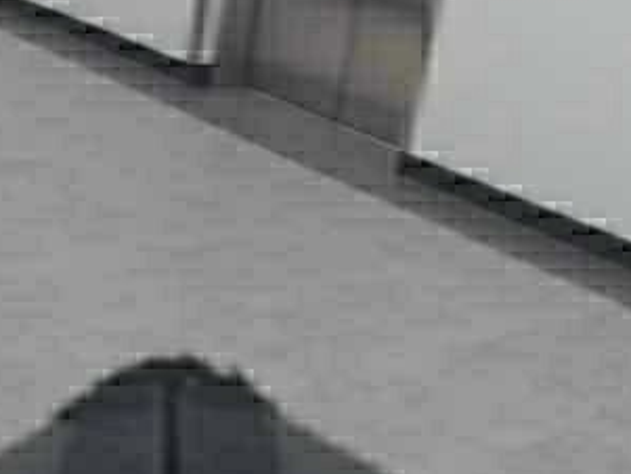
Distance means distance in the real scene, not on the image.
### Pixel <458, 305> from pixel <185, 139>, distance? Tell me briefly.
They're about 133 cm apart.

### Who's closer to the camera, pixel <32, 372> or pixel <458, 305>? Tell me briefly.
Pixel <32, 372> is closer to the camera.

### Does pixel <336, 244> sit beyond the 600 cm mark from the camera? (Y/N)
N.

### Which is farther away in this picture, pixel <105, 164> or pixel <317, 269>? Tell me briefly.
Pixel <105, 164>, it's more distant.

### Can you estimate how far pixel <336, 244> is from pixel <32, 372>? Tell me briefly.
121 cm or so.

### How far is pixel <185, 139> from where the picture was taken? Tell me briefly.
About 436 cm from the camera.

